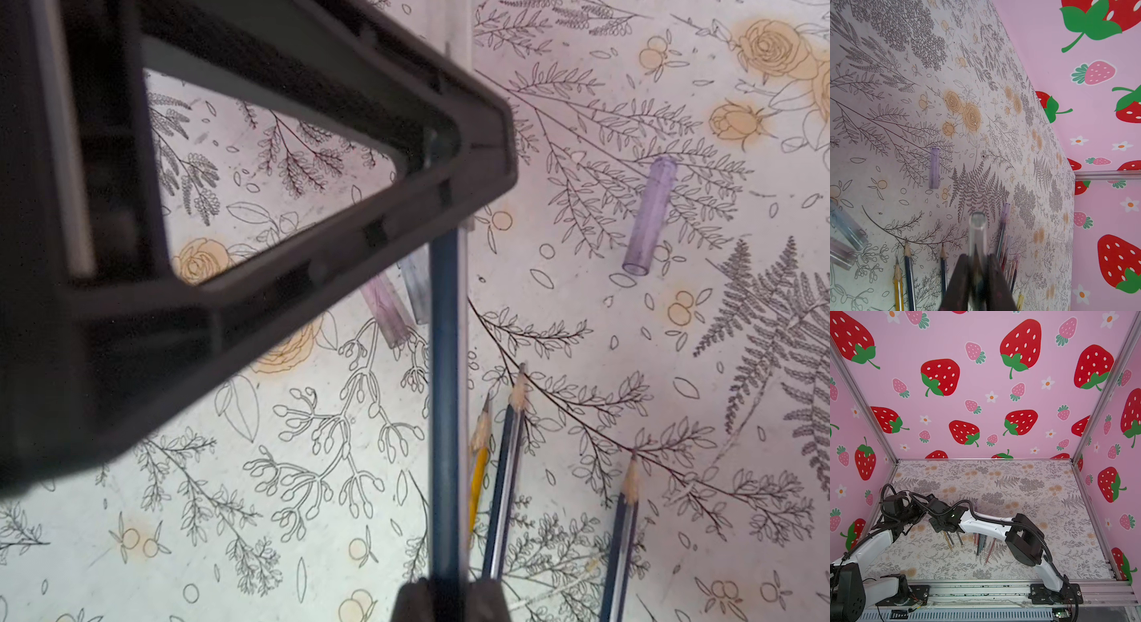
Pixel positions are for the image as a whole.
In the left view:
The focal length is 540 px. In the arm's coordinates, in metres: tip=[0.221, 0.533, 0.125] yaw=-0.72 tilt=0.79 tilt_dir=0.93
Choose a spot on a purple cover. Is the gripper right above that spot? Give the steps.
Purple cover: at (649, 216)
Where the gripper would land: (470, 562)
Error right in the image ~ 0.072 m
Error up in the image ~ 0.120 m
Image right, in the arm's axes = (cos(yaw), sin(yaw)) = (cos(-0.72), sin(-0.72)) = (0.752, -0.659)
Image up, in the arm's axes = (-sin(yaw), cos(yaw)) = (0.659, 0.752)
Move = error right * image right + error up * image up = 0.072 * (0.752, -0.659) + 0.120 * (0.659, 0.752) = (0.133, 0.043) m
Target = tip + move = (0.221, 0.533) + (0.133, 0.043) = (0.354, 0.576) m
Length of the move = sqrt(0.133**2 + 0.043**2) = 0.140 m
Lined up (within 0.02 m)? 0.140 >= 0.02, so no
